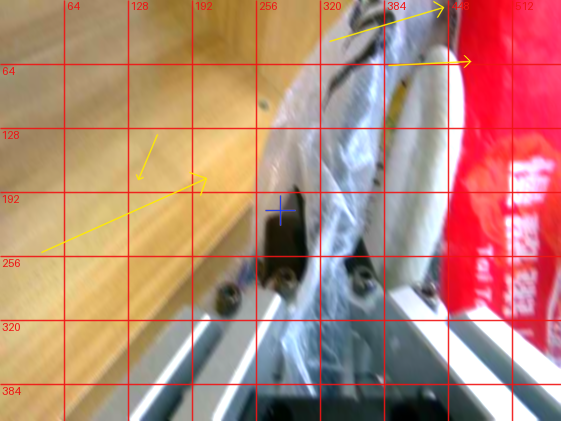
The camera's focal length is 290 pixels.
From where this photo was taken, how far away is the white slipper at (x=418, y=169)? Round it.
Approximately 10cm.
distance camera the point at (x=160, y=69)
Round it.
Depth: 38cm.
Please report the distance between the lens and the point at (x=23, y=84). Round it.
Roughly 32cm.
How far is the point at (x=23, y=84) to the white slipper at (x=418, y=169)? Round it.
My estimate is 42cm.
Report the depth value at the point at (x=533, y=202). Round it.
It's about 11cm away.
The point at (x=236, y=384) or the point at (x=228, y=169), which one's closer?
Looks like the point at (x=236, y=384).
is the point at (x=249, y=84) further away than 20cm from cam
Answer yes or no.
Yes.
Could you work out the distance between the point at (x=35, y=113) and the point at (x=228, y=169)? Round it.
Around 22cm, point to point.
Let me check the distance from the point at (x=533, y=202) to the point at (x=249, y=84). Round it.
Estimated: 35cm.
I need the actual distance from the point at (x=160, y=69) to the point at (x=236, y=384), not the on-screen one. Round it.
I get 39cm.
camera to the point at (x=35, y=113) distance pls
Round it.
31cm, roughly.
